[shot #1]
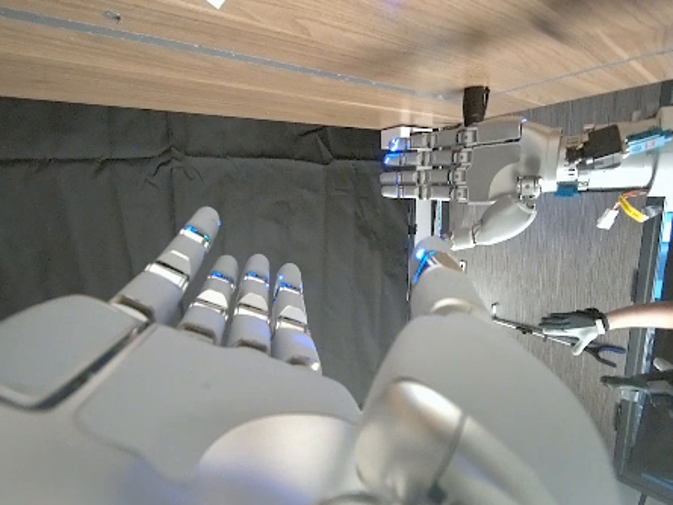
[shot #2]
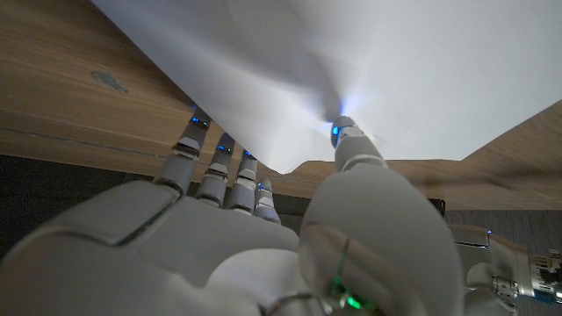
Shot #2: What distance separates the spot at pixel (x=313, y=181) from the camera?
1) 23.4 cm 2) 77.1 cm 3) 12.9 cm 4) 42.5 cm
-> 4
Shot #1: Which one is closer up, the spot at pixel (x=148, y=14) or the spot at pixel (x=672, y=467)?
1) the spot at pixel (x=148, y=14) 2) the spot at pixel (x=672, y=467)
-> 1
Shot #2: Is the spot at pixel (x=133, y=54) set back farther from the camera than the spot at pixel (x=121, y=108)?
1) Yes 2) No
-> 2
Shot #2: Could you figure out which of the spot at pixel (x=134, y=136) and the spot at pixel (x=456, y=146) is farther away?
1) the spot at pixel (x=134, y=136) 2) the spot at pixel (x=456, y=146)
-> 1
